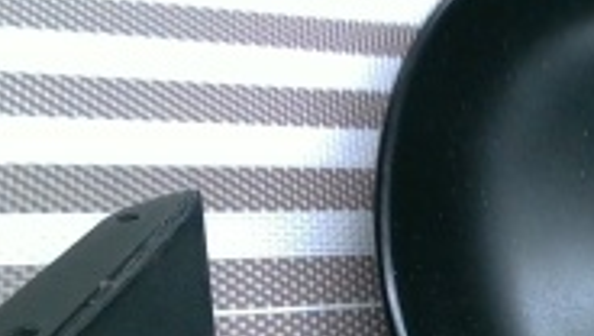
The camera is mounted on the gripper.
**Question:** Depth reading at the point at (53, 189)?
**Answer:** 161 millimetres

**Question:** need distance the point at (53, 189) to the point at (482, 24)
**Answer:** 107 millimetres

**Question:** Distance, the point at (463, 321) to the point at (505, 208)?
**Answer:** 34 millimetres

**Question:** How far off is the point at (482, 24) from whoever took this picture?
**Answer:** 175 millimetres

